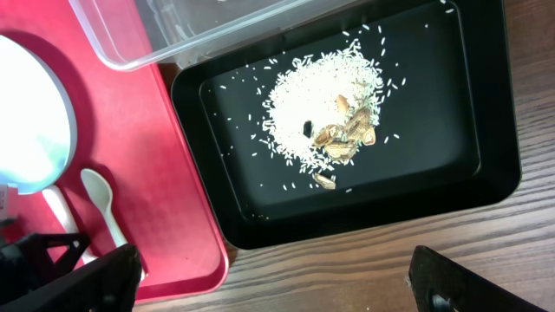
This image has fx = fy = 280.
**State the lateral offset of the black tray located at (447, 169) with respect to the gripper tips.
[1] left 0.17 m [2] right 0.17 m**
[2] right 0.17 m

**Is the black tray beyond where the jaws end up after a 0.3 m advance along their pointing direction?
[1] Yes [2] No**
[2] No

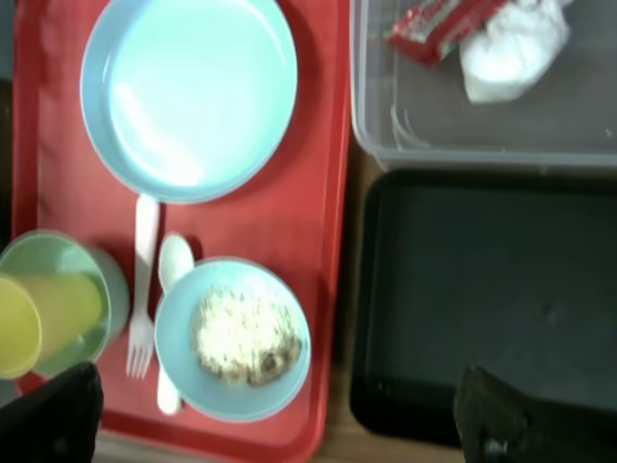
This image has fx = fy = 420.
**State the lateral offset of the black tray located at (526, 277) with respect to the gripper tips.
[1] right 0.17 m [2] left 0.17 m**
[1] right 0.17 m

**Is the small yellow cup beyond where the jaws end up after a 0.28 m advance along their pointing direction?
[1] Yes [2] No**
[2] No

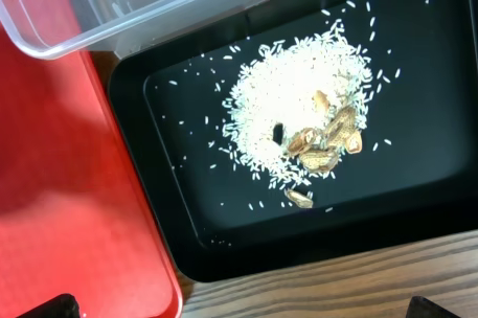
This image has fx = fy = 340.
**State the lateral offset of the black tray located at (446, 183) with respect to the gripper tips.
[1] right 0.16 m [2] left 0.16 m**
[1] right 0.16 m

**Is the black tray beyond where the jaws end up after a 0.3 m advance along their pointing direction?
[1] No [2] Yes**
[1] No

